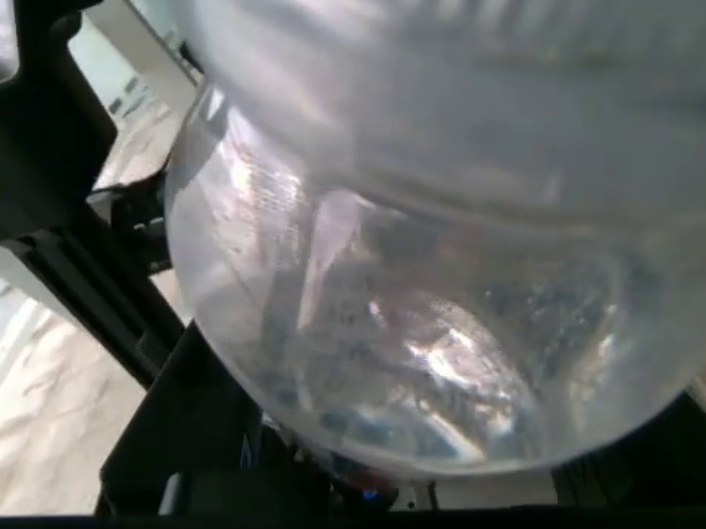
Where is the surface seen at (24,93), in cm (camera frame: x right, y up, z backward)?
(-14.0, 7.3, -20.2)

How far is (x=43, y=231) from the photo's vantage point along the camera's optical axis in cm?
24.7

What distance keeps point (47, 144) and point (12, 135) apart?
1.4cm

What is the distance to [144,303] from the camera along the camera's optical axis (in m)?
0.294

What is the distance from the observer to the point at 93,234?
26.3cm

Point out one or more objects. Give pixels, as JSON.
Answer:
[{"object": "clear plastic bottle", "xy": [465, 279]}]

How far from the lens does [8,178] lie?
0.718ft

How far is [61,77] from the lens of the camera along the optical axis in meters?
0.211

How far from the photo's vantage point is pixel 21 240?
25.0 centimetres

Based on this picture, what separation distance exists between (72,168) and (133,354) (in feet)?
0.424

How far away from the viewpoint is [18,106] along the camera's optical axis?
0.203m

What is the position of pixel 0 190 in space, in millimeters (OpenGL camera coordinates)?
(-165, 35, -222)

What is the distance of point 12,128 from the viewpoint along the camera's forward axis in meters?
0.207
